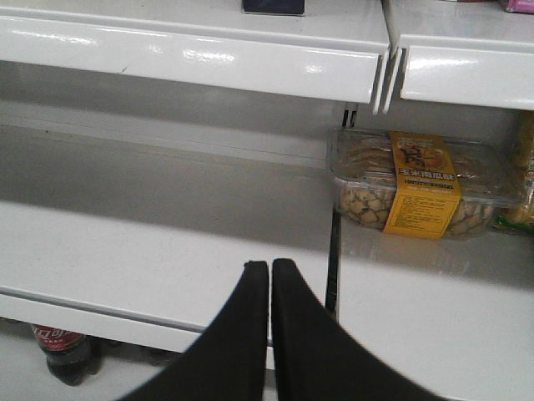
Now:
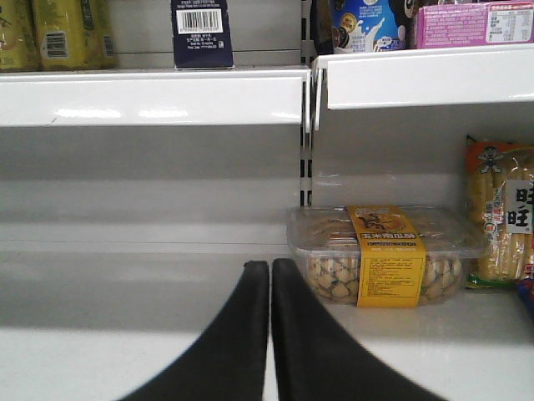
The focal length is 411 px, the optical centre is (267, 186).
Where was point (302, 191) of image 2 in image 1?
[347, 111]
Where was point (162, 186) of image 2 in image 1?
[207, 90]
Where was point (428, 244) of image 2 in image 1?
[465, 188]
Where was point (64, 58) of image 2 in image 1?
out of view
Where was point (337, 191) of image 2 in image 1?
[383, 115]
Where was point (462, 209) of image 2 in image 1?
[508, 149]
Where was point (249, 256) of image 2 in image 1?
[285, 167]
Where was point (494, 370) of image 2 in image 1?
[498, 310]
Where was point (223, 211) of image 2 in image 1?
[265, 121]
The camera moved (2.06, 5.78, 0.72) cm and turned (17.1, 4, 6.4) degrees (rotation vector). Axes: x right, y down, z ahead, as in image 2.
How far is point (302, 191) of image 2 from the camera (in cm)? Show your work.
Match in image 1: (347, 111)
Lens distortion: small
Without the rotation = (347, 111) rotated by (-17.1, -4, -6.4) degrees = (315, 228)
Parallax in y = 228 - 191 = 37 px
Pixels from centre = 228 - 186 = 42 px
Depth = (focal length * move down - pixels from centre * move ahead) / parallax = (411 * 5.78 - 42 * 0.72) / 37 = (2375.58 - 30.24) / 37 = 2345.34 / 37 = 63.4 cm
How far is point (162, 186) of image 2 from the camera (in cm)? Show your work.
Match in image 1: (207, 90)
Lens distortion: small
Without the rotation = (207, 90) rotated by (-17.1, -4, -6.4) degrees = (175, 223)
Parallax in y = 223 - 186 = 37 px
Pixels from centre = 223 - 186 = 37 px
Depth = (focal length * move down - pixels from centre * move ahead) / parallax = (411 * 5.78 - 37 * 0.72) / 37 = (2375.58 - 26.64) / 37 = 2348.94 / 37 = 63.5 cm
